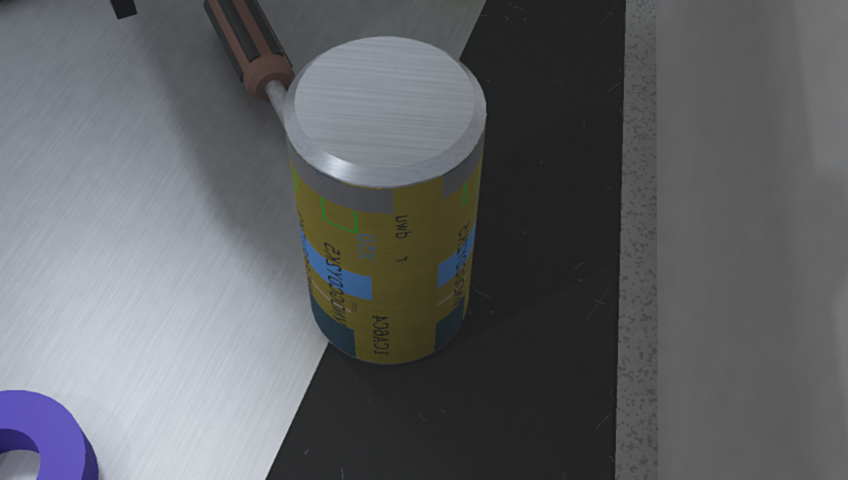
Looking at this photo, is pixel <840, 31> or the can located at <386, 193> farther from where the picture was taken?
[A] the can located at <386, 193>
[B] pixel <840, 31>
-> [B]
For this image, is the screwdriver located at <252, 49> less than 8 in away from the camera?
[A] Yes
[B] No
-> [B]
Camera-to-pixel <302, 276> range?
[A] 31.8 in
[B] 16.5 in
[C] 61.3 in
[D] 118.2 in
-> [B]
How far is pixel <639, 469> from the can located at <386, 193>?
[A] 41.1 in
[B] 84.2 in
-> [A]
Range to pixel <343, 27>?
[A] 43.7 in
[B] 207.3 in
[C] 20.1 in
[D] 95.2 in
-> [C]
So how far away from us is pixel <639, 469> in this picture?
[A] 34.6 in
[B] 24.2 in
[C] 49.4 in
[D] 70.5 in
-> [C]
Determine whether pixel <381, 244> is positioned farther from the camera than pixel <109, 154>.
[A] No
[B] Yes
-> [A]
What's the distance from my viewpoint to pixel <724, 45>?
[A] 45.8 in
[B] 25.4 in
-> [A]
